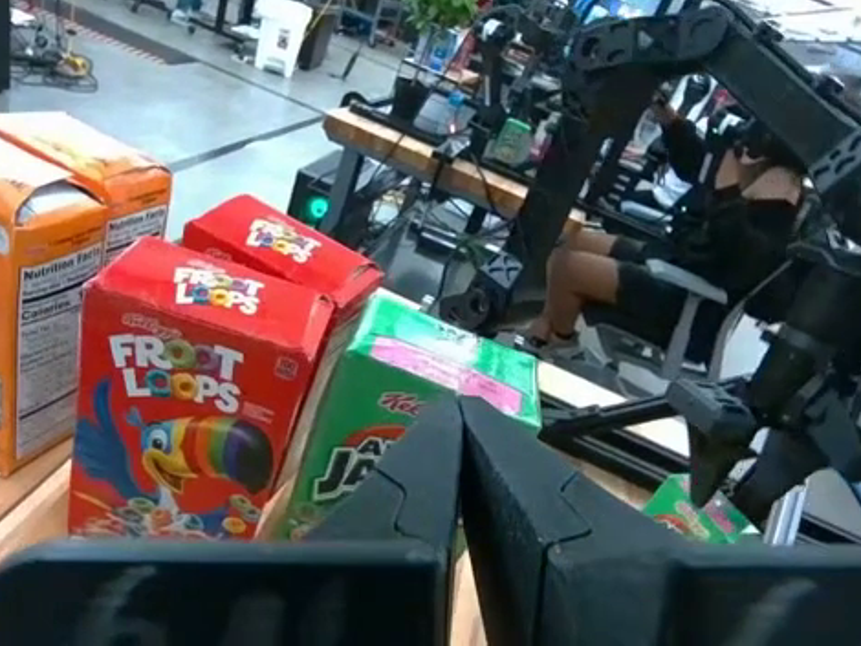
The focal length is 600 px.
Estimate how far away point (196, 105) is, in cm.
375.6
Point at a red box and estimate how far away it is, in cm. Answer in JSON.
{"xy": [193, 399], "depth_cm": 20.1}
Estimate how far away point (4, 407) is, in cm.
22.7
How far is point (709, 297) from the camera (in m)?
1.830
